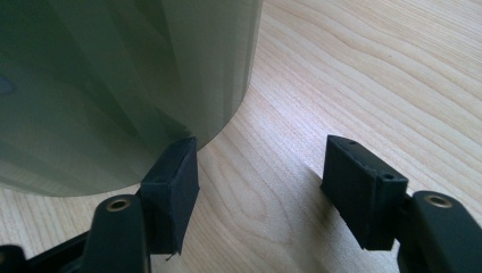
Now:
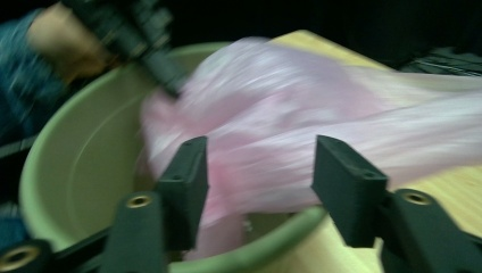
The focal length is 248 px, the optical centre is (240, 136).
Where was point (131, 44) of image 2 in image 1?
out of view
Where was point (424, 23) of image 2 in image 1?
out of view
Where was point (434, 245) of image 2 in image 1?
on the gripper
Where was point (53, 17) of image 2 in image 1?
out of view
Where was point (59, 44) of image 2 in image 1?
out of view
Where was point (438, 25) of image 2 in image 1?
out of view
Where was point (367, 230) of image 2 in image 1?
on the gripper
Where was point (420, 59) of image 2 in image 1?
out of view
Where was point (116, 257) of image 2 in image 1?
on the gripper
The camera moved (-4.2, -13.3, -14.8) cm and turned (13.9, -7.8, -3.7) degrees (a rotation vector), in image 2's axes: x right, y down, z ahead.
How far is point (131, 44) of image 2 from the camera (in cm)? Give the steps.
Match in image 1: out of view, so can't triangulate
Depth by eye ≈ 19.7 cm
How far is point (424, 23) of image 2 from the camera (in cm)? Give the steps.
Match in image 1: out of view, so can't triangulate
Depth by eye ≈ 155.1 cm
